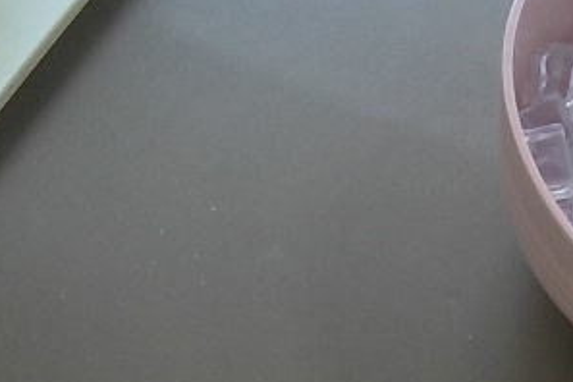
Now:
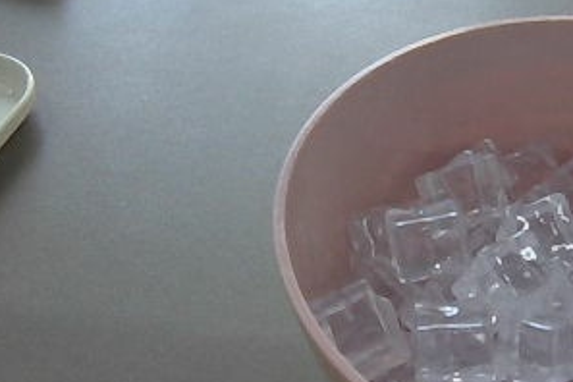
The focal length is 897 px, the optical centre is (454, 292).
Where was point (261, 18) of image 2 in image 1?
out of view
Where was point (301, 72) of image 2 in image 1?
out of view
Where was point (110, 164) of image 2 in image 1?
out of view
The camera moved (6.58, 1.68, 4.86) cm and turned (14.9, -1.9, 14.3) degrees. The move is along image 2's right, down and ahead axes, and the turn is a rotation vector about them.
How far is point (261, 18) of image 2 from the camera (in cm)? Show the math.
In image 1: out of view, so can't triangulate
Estimated depth ≈ 48.4 cm
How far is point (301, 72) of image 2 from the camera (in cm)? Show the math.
In image 1: out of view, so can't triangulate
Estimated depth ≈ 45.6 cm
